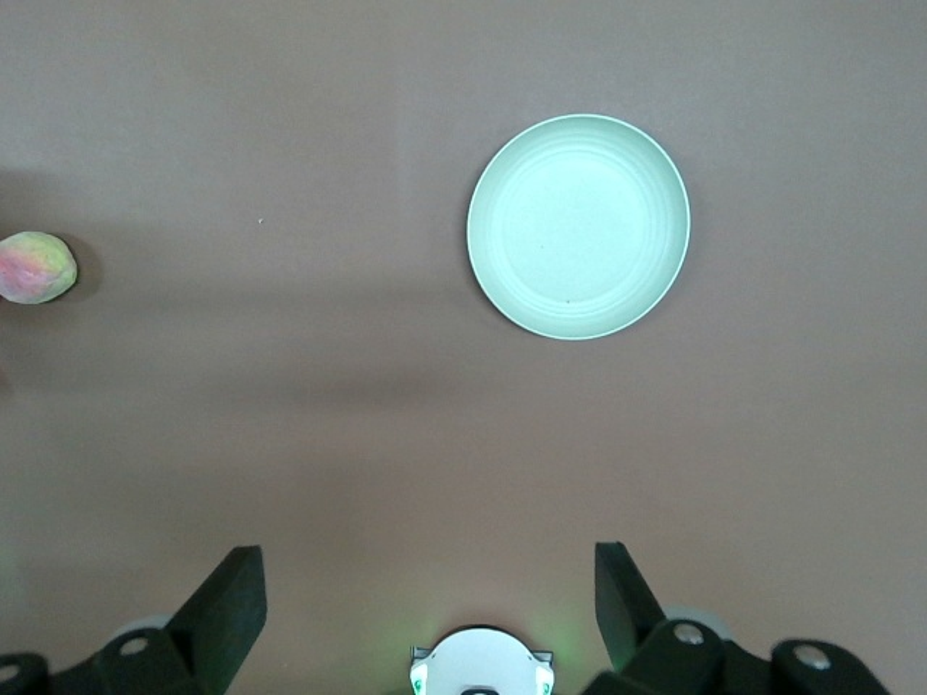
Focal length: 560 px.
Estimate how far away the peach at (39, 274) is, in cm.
59.9
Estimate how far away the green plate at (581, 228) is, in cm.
56.5
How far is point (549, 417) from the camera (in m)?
0.64
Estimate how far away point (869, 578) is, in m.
0.68
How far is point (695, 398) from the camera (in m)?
0.63
